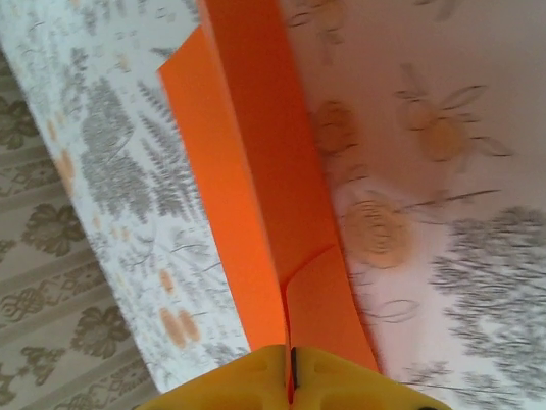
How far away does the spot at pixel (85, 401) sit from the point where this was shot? 0.476 metres
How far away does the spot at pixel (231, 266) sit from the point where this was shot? 0.215 metres
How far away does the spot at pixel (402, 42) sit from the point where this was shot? 0.111 metres
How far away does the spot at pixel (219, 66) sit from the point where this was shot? 0.122 metres
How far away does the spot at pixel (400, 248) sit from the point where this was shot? 0.134 metres
